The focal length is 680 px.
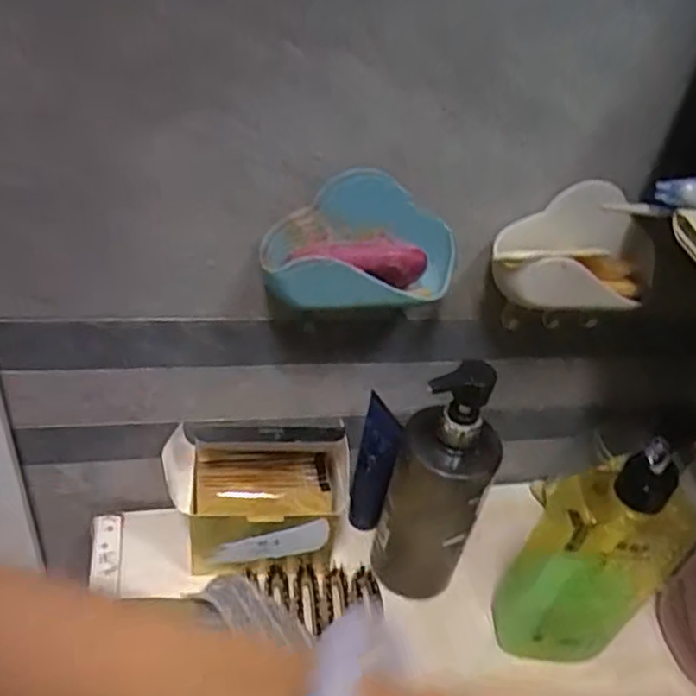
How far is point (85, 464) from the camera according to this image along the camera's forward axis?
1.712ft

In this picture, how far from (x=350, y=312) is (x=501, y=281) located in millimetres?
105

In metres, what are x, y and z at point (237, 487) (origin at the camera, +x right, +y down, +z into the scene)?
(-0.083, 0.106, 0.516)

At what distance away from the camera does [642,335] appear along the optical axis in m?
0.55

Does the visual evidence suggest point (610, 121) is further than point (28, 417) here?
No

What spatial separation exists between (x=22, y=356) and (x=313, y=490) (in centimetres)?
22.6

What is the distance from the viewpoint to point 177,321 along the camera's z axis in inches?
17.70

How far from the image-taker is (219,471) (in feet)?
1.72

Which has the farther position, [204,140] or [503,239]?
[503,239]

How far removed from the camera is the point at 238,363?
19.19 inches

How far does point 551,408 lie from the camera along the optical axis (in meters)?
0.57

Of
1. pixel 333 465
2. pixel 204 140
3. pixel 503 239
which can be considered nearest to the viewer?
pixel 204 140

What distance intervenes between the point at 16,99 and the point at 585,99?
1.239ft

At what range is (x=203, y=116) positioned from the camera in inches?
15.38

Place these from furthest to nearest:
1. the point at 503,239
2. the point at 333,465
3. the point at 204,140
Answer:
the point at 333,465 > the point at 503,239 > the point at 204,140

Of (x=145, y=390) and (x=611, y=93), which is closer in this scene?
(x=611, y=93)

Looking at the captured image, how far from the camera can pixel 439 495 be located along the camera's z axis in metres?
0.44

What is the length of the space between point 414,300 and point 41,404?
269mm

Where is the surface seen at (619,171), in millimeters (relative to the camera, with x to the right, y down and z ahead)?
(176, -114, 441)

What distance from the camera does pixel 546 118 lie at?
42.2 centimetres

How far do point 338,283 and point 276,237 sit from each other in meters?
0.05

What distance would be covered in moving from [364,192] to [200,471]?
24.8 centimetres

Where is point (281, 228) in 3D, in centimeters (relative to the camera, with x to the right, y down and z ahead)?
(-4.1, -7.4, 42.1)
